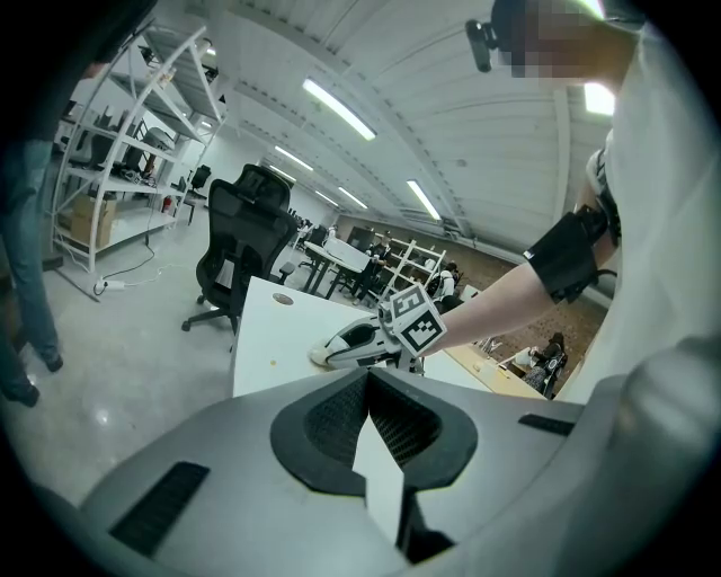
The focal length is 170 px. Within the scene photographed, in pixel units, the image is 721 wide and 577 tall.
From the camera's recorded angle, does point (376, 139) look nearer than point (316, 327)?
No

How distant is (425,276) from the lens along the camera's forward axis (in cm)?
403.8

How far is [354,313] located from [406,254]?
13.248 feet

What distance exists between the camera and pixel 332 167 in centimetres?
417.3

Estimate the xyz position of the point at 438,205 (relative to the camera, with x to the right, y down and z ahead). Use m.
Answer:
(1.687, -1.826, 3.472)

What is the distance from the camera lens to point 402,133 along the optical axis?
73.83 inches

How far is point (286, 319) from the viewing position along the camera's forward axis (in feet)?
1.163

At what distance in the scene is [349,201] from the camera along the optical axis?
5.299 m

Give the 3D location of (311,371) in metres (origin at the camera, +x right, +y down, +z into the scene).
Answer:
(-0.086, 0.139, 0.256)

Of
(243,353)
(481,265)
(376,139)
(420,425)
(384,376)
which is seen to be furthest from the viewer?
(481,265)

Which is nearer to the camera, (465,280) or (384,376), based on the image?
(384,376)

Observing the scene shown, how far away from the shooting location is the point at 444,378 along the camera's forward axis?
1.560 feet

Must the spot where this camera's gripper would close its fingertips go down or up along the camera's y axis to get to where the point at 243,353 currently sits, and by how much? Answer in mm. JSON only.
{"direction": "down", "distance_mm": 44}

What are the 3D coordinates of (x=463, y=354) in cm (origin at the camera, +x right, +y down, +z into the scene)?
(58.7, 40.2, 88.6)

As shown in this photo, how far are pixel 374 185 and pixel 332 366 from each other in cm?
454.1

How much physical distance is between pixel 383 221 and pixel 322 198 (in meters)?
2.234

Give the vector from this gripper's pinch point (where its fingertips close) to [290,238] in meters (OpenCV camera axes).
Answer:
(-0.378, -0.294, 0.690)

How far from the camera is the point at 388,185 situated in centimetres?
391.4

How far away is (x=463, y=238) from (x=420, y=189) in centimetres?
186.7

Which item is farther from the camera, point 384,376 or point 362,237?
point 362,237

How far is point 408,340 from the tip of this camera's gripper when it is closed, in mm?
139

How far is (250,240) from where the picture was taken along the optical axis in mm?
760

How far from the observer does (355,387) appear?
91 mm

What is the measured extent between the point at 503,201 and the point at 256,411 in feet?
11.184

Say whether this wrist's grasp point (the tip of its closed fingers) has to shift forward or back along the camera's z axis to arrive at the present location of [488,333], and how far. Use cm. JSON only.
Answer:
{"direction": "forward", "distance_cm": 14.1}

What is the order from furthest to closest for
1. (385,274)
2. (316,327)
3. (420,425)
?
(385,274) → (316,327) → (420,425)

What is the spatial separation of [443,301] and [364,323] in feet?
6.063
